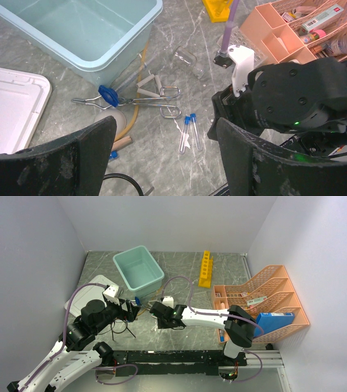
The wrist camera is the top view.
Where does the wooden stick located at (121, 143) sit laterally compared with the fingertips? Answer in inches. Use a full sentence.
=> Compared with the fingertips, the wooden stick located at (121, 143) sits off to the side by 3.9 in left.
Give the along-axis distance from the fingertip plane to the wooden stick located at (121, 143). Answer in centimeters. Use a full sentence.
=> Moving straight along its axis, the tool tip reaches the level of the wooden stick located at (121, 143) after 7.6 cm.
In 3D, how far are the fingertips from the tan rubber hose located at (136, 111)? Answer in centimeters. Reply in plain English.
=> Straight-line range from the fingertips to the tan rubber hose located at (136, 111): 26.0 cm.
